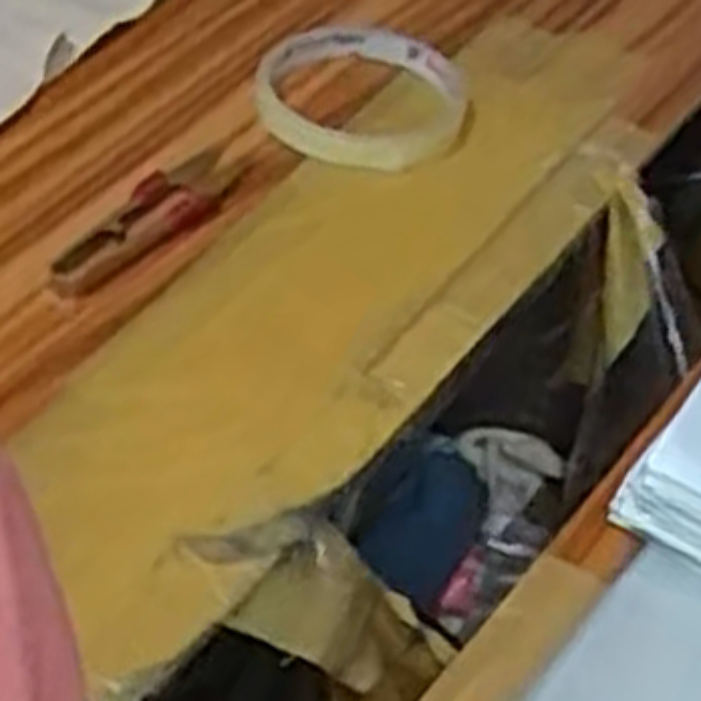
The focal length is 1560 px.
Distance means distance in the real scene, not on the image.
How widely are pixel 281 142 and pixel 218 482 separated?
7.14 inches

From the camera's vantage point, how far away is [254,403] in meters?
0.520

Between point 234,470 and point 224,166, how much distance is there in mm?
158

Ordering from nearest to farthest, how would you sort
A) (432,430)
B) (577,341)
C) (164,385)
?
(164,385) < (577,341) < (432,430)

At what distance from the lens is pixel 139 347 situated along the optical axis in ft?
1.771

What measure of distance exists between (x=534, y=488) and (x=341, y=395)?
274mm

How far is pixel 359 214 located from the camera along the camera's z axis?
60.1 cm

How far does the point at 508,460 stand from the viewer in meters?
0.765

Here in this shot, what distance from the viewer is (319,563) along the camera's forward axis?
0.477 meters

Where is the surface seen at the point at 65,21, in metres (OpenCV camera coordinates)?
(-0.121, -0.140, 0.656)

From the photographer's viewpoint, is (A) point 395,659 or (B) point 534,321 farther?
(B) point 534,321

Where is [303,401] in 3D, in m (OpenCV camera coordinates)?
(-0.016, 0.017, 0.518)

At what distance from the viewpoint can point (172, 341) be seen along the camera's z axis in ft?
1.788

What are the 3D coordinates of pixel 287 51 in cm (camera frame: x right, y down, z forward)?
(-2.7, -12.5, 64.8)

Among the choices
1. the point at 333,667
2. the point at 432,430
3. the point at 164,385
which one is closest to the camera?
the point at 333,667

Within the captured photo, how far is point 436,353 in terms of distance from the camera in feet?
1.797

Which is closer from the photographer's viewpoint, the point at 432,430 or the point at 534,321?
the point at 534,321

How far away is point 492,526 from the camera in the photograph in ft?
2.501

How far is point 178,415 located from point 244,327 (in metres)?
0.046

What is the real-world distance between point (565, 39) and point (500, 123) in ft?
0.188

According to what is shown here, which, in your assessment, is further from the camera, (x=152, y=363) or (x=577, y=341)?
(x=577, y=341)

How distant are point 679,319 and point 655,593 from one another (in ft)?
0.531

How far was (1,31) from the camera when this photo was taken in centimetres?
63.2
